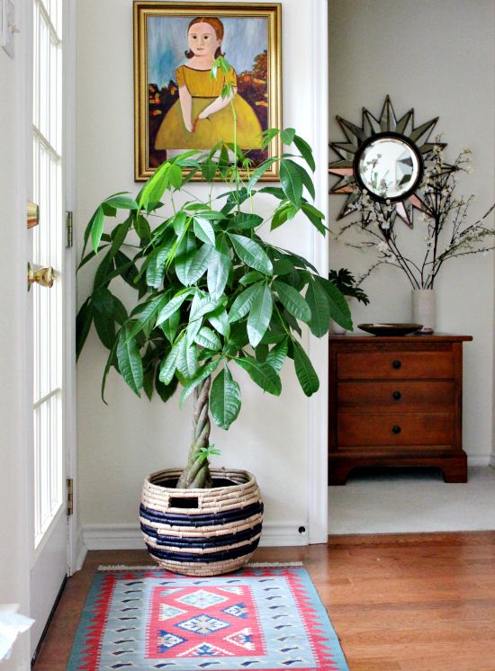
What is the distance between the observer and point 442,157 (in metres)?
4.13

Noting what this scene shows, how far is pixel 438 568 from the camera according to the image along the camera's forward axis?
2516mm

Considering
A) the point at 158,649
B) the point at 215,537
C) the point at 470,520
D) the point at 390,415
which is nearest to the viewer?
the point at 158,649

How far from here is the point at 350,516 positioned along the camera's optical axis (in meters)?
3.19

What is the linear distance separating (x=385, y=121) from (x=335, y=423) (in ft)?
5.37

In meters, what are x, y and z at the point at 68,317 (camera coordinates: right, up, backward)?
(-0.55, 0.06, -2.45)

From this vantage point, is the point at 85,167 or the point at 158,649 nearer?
the point at 158,649

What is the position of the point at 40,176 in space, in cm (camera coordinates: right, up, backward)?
(-55, 42, -211)

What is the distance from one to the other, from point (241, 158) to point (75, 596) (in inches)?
54.6

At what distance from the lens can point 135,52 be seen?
2.70 m

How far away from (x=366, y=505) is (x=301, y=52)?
6.06 feet

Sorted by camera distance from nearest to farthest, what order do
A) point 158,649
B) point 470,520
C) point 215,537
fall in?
1. point 158,649
2. point 215,537
3. point 470,520

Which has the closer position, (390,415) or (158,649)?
(158,649)

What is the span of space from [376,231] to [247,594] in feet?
7.90

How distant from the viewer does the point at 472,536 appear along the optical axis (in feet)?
9.48

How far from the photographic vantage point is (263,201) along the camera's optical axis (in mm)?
2760

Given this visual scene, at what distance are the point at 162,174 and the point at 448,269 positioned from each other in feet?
8.02

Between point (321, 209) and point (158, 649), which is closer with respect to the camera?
point (158, 649)

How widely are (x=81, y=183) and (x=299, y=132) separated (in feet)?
2.54

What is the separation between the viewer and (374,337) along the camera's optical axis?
3754mm

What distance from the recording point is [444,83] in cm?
423

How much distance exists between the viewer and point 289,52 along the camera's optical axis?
2758 millimetres

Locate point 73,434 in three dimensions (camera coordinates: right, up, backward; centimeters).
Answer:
(-56, -32, -256)
